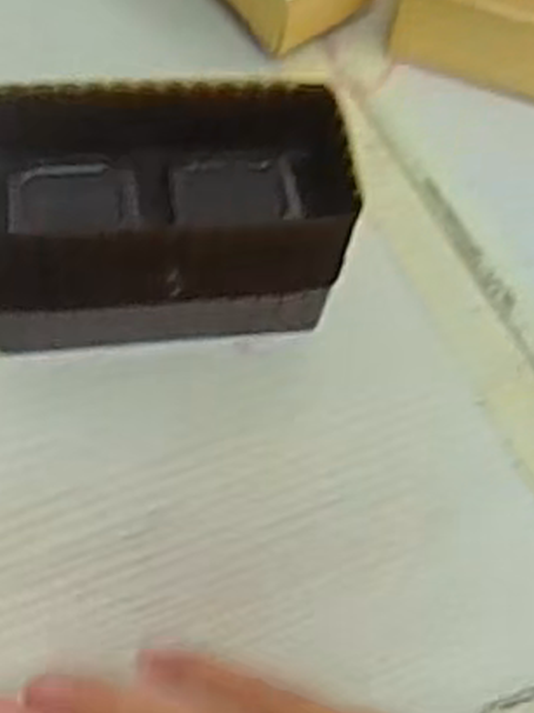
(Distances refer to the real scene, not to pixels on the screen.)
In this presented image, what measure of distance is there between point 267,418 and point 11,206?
0.335ft

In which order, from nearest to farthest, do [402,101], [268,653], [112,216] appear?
[268,653], [112,216], [402,101]

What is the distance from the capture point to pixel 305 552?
304 millimetres

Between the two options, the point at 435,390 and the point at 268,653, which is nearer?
the point at 268,653

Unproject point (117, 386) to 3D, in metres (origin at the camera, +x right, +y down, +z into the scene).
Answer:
(-0.048, 0.010, 0.329)

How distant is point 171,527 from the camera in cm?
30.5

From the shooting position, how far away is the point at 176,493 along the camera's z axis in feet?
1.022

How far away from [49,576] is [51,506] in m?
0.023

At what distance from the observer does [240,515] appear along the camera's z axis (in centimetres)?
31.0

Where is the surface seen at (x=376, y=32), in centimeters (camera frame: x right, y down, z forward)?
(4.2, -12.6, 43.3)

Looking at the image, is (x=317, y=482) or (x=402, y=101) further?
(x=402, y=101)

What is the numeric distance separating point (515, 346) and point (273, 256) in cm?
9.7

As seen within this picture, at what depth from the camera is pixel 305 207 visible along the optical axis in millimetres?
323

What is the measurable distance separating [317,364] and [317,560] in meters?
0.070

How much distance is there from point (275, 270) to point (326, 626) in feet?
0.352

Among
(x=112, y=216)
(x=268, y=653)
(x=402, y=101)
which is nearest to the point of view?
(x=268, y=653)

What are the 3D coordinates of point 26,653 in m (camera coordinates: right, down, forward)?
(-0.068, 0.084, 0.277)

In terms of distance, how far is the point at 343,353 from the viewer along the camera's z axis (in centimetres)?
34.5

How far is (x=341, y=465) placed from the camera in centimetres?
32.3

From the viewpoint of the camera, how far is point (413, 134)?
0.411 meters

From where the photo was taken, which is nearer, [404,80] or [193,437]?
[193,437]

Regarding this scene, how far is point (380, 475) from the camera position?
0.321 m

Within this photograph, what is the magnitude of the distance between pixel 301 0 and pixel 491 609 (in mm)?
233
